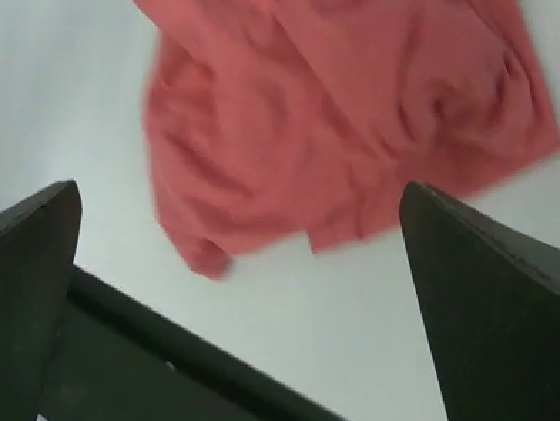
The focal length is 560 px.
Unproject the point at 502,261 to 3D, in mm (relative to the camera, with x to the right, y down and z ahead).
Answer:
(37, 8, 98)

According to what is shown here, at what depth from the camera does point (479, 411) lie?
0.111 m

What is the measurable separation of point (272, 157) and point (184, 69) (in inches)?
4.40

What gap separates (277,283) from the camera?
436mm

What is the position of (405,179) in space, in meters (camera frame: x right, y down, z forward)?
(0.082, -0.021, 0.372)

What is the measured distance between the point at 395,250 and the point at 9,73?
0.442m

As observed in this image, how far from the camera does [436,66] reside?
0.331m

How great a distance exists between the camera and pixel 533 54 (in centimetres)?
33.6

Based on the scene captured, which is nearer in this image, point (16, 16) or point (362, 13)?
point (362, 13)

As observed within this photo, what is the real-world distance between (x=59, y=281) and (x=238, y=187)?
0.270 m

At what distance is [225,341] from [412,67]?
0.262 meters

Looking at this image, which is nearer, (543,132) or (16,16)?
(543,132)

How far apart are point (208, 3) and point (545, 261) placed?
1.112 ft

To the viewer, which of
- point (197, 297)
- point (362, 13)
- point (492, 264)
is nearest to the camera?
point (492, 264)

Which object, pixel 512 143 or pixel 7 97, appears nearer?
pixel 512 143

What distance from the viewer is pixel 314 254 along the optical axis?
1.380ft

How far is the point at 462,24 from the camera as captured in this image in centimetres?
32.6

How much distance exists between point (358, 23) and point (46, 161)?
361 millimetres

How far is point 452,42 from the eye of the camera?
32.8 centimetres

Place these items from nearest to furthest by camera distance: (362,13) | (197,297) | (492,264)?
(492,264) < (362,13) < (197,297)

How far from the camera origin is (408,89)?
0.337 m

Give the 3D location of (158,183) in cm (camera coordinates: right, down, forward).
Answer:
(-9.6, -2.2, 43.7)

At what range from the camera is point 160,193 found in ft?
1.439
